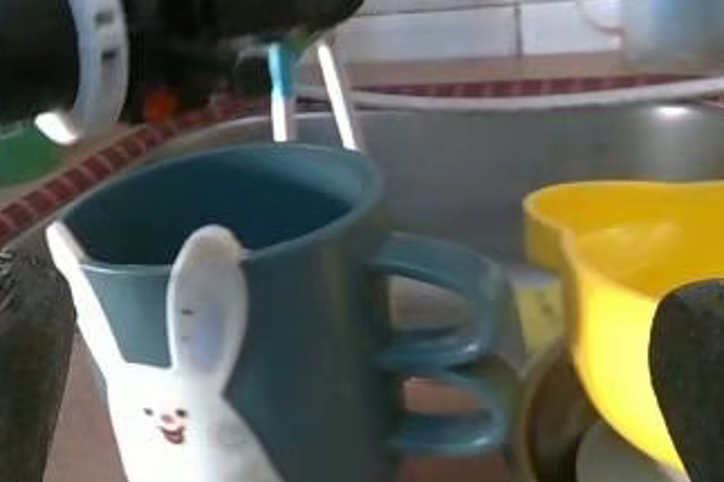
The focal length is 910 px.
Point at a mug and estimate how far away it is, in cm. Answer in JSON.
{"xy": [227, 270], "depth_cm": 18.4}
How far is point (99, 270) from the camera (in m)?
0.19
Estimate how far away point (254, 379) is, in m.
0.20
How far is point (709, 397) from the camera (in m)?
0.09
